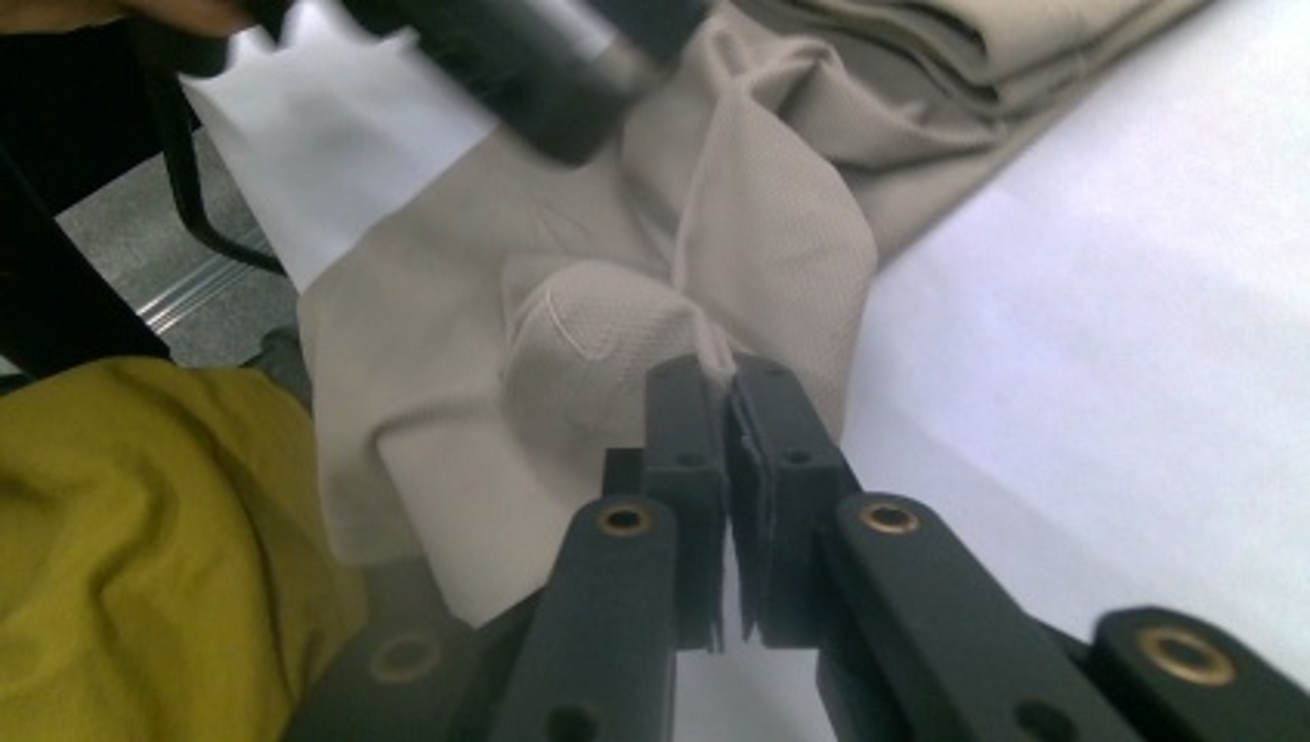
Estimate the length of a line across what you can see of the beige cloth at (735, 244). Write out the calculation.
Real size ~ 17.8 cm
Edge pixels: (322, 480), (972, 110)
Size in the image = sqrt((972 - 322)**2 + (480 - 110)**2) = 748 px
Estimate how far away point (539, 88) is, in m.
0.12
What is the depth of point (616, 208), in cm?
16.7
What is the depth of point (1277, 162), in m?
0.14
